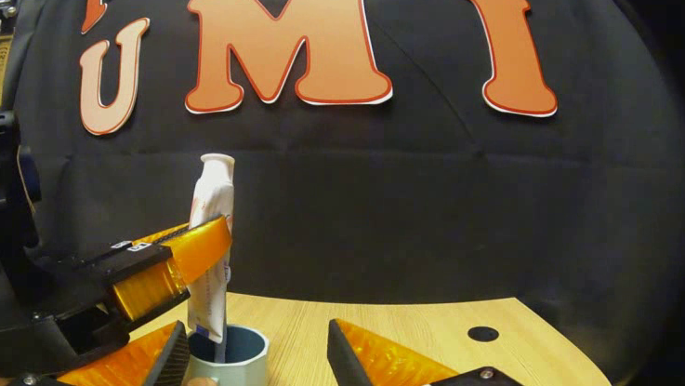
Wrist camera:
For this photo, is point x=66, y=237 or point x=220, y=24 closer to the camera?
point x=220, y=24
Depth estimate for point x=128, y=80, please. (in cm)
45.5
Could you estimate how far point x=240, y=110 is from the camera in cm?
45.6
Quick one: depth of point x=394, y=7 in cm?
41.3
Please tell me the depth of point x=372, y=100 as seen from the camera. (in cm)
44.1
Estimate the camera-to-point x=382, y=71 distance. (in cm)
43.3
